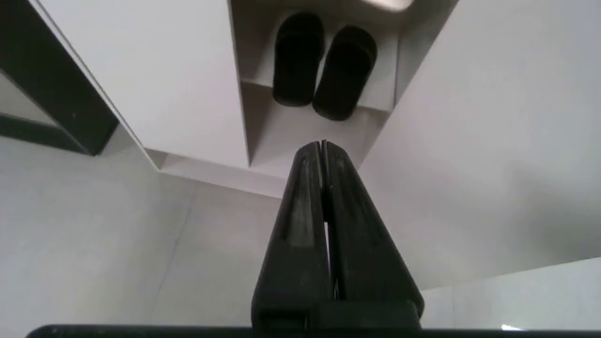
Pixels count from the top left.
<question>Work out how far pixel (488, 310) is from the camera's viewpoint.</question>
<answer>0.714 m</answer>
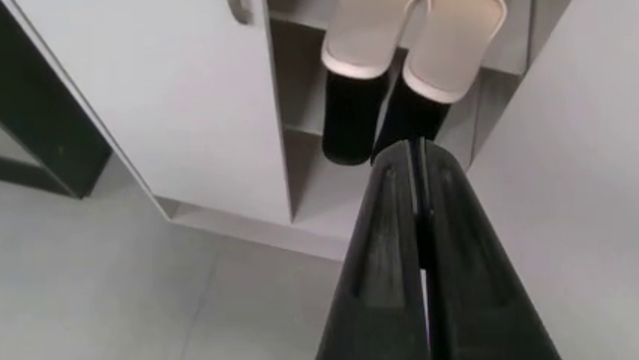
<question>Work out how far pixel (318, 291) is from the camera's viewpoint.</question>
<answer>0.947 m</answer>
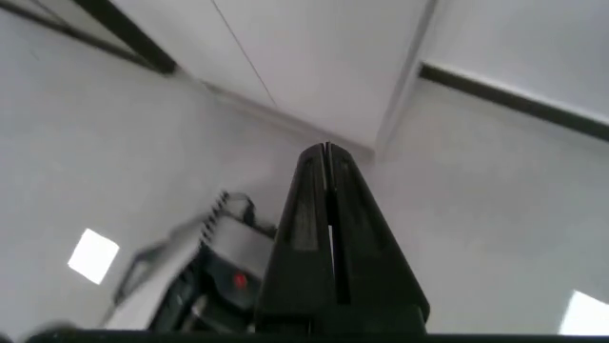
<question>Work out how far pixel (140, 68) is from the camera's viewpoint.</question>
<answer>0.970 m</answer>
